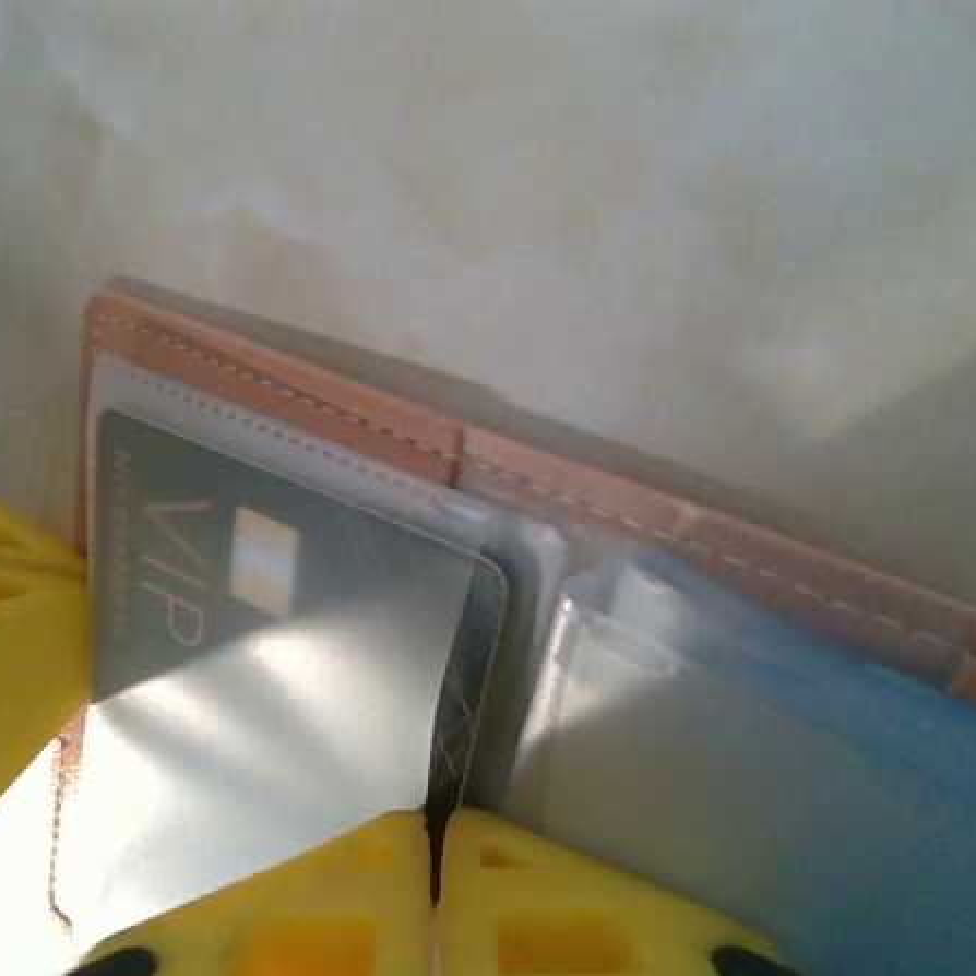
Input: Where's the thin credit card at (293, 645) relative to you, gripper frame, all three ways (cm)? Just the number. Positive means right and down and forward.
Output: (-1.5, -2.1, 1.0)
